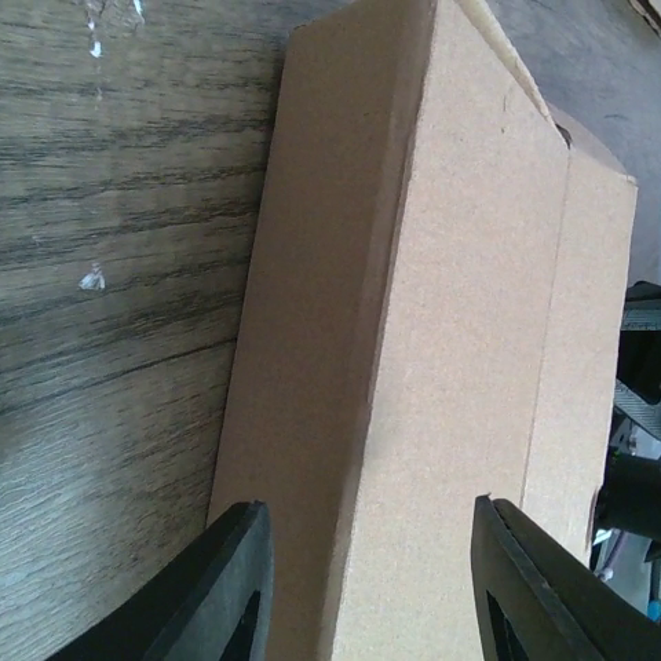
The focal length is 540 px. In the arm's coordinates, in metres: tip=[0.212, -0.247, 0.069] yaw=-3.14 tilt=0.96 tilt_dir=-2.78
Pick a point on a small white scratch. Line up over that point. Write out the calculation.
Small white scratch: pixel (92, 281)
Going straight down, the gripper lands at: (167, 456)
Offset right in the picture ≈ -0.016 m
Offset up in the picture ≈ 0.043 m
Picture right, in the arm's axes = (cos(yaw), sin(yaw)) = (cos(-3.14), sin(-3.14)) = (-1.000, -0.002)
Picture up, in the arm's axes = (-sin(yaw), cos(yaw)) = (0.002, -1.000)
Move = offset right × picture right + offset up × picture up = -0.016 × (-1.000, -0.002) + 0.043 × (0.002, -1.000) = (0.016, -0.043) m
New position = tip + move = (0.212, -0.247) + (0.016, -0.043) = (0.228, -0.290) m
Distance to move = √(0.016² + (-0.043)²) = 0.046 m
Lined up before the move (within 0.02 m)? 0.046 ≥ 0.02, so no
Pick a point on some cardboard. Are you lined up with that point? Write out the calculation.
Cardboard: pixel (426, 357)
Going straight down, the gripper lands at: (167, 456)
Offset right in the picture ≈ 0.034 m
Offset up in the picture ≈ 0.025 m
Picture right, in the arm's axes = (cos(yaw), sin(yaw)) = (cos(-3.14), sin(-3.14)) = (-1.000, -0.002)
Picture up, in the arm's axes = (-sin(yaw), cos(yaw)) = (0.002, -1.000)
Move = offset right × picture right + offset up × picture up = 0.034 × (-1.000, -0.002) + 0.025 × (0.002, -1.000) = (-0.034, -0.025) m
New position = tip + move = (0.212, -0.247) + (-0.034, -0.025) = (0.178, -0.272) m
Distance to move = √((-0.034)² + (-0.025)²) = 0.042 m
Lined up (within 0.02 m)? 0.042 ≥ 0.02, so no
